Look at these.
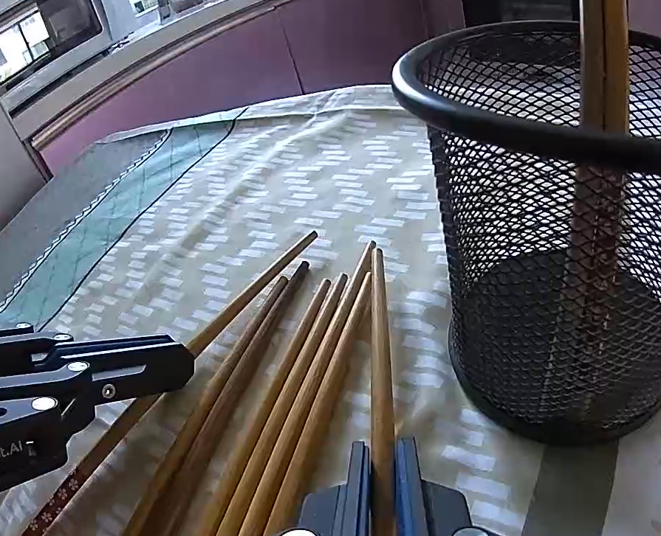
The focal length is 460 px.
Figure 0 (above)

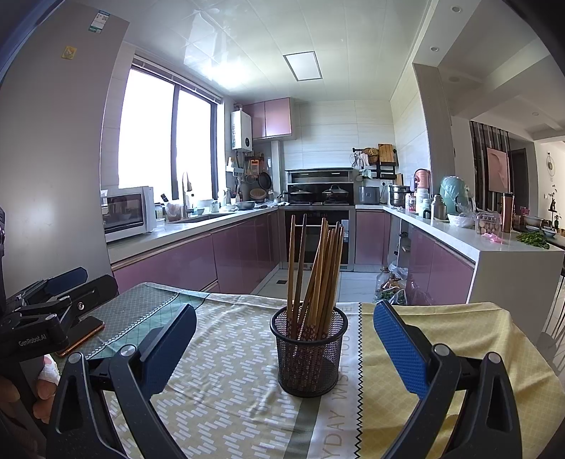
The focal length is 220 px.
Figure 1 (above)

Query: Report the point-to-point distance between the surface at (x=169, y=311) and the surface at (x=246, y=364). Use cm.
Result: 24.4 cm or so.
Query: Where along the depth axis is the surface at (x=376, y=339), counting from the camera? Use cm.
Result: Approximately 30.1 cm.
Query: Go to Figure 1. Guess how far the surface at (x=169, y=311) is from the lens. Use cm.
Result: Approximately 41.2 cm.
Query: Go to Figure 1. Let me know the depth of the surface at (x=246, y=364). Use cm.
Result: 27.2 cm, roughly.
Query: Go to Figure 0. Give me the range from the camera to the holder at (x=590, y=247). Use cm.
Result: Around 7.0 cm.
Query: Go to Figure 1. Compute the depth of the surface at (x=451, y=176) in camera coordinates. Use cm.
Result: 141.9 cm.
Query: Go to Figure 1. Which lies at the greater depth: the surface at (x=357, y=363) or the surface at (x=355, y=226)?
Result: It would be the surface at (x=355, y=226).
